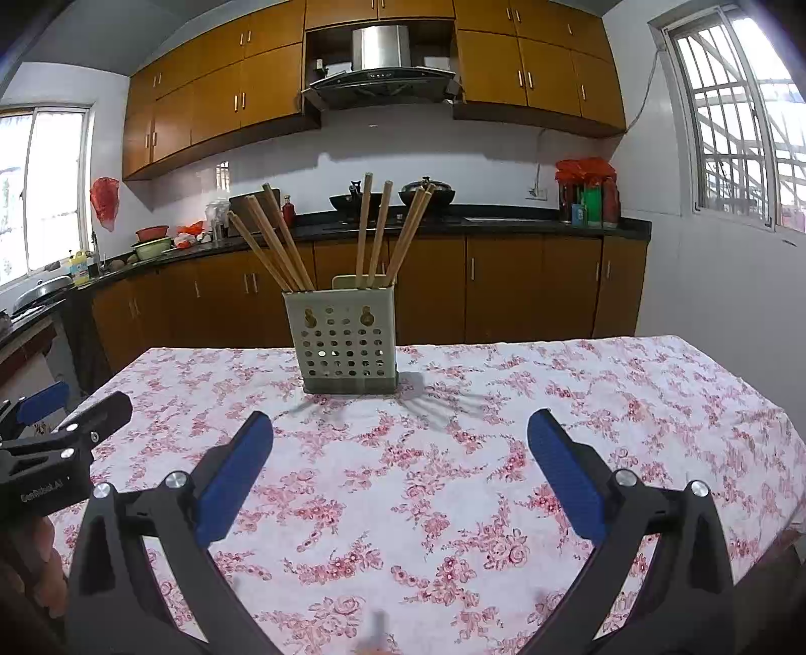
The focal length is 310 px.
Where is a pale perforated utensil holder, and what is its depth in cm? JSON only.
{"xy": [342, 328], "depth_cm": 37.0}
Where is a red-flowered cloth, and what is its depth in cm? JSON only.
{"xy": [412, 506], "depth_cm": 23.7}
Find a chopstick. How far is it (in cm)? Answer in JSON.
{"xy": [303, 273], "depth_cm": 34.4}
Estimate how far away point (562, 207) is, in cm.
178.8
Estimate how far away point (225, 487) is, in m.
0.073
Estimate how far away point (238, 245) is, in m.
1.492
